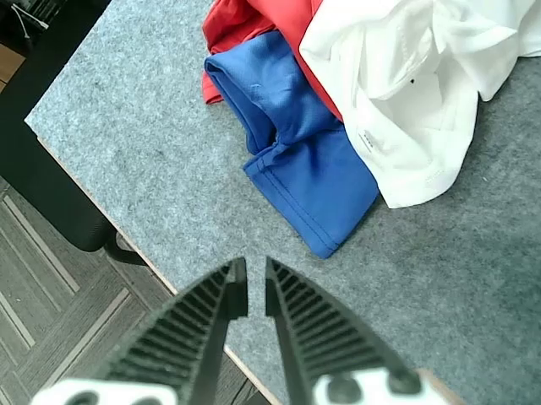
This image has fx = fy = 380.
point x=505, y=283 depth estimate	25.0 cm
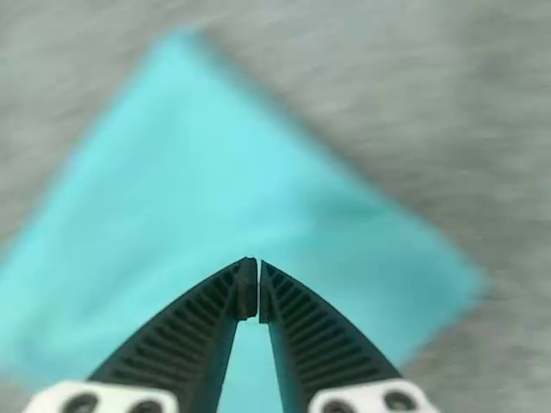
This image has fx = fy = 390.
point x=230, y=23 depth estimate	17.2 cm
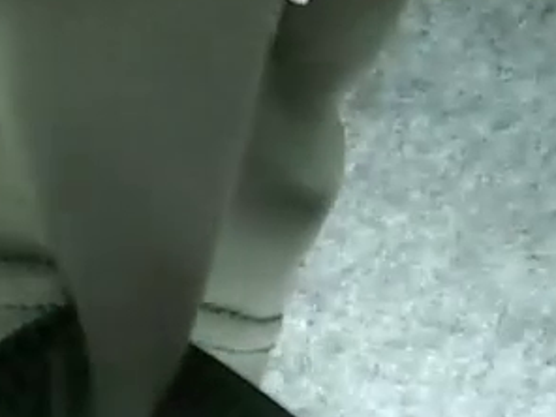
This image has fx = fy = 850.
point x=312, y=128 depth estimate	14.0 cm
